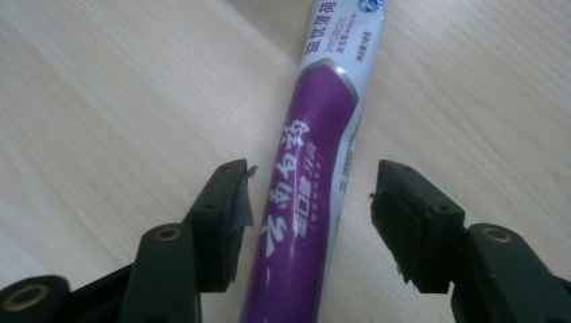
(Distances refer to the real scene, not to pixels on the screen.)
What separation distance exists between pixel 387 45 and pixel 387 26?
1.3cm

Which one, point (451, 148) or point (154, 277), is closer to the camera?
point (154, 277)

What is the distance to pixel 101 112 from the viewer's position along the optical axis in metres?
0.14

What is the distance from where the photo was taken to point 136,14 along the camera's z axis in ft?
0.51

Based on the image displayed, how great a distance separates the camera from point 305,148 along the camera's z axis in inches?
4.56

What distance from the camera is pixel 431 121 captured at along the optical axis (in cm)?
16.1

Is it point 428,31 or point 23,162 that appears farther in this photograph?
point 428,31

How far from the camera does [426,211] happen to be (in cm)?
7.1

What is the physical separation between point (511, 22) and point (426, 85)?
0.08 metres

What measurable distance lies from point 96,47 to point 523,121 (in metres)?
0.24

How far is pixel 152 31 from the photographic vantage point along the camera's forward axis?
0.15m

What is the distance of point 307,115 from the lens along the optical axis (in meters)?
0.12

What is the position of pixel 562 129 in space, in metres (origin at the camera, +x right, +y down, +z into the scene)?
(0.162, -0.018, 0.170)

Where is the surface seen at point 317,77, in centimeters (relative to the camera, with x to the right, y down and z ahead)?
(1.4, -3.6, 12.6)

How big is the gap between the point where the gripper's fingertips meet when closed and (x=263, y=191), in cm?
3.5

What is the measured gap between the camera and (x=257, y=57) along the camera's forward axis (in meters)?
0.16

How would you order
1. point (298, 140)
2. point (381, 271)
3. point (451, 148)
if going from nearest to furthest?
point (298, 140), point (381, 271), point (451, 148)

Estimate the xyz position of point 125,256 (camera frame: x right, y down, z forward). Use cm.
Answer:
(-6.9, 4.1, 12.6)

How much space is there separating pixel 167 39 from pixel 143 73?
0.075 ft

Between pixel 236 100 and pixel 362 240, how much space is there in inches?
3.69

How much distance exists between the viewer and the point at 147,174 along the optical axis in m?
0.14

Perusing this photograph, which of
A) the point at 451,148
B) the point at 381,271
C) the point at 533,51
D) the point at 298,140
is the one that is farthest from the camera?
the point at 533,51

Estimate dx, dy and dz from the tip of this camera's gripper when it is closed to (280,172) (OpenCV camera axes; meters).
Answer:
(-0.010, -0.002, 0.002)

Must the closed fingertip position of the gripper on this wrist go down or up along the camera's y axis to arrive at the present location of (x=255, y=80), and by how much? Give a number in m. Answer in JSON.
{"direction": "up", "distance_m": 0.049}

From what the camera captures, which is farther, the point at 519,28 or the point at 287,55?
the point at 519,28

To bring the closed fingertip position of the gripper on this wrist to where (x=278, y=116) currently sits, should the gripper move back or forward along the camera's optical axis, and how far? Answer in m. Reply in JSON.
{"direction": "forward", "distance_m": 0.038}
